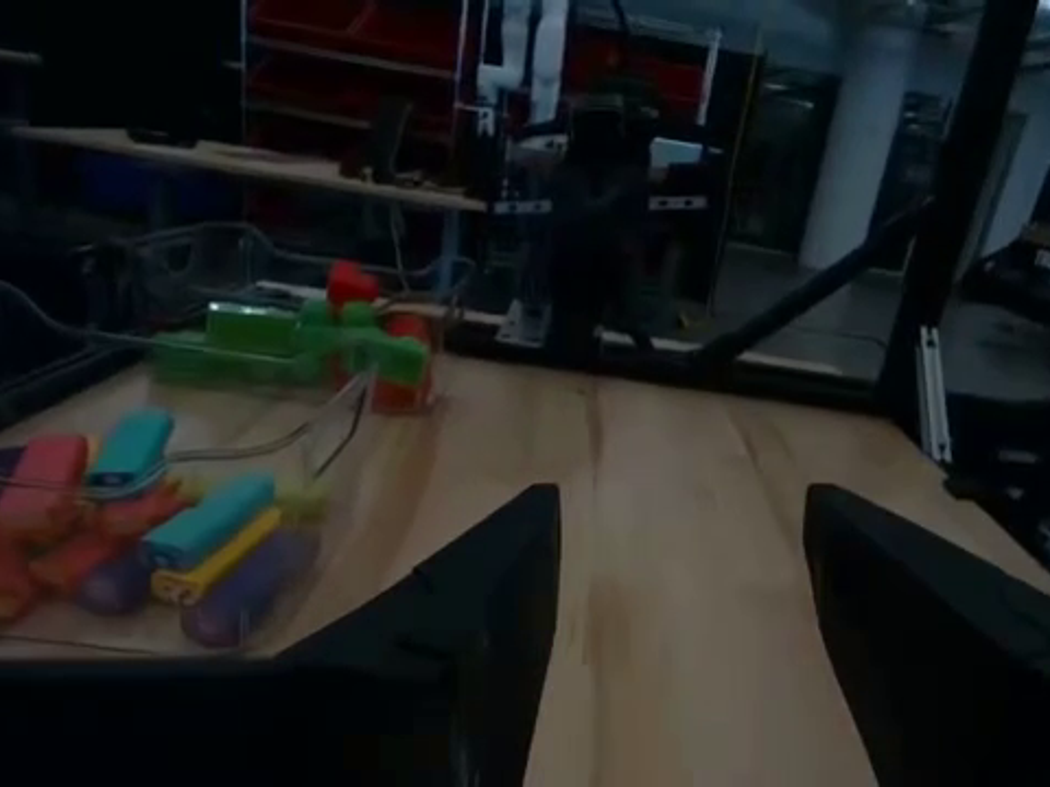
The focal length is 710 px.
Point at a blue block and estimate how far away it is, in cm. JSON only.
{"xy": [178, 545], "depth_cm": 33.2}
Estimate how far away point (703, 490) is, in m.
0.546
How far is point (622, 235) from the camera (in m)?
0.581
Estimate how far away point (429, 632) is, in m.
0.062
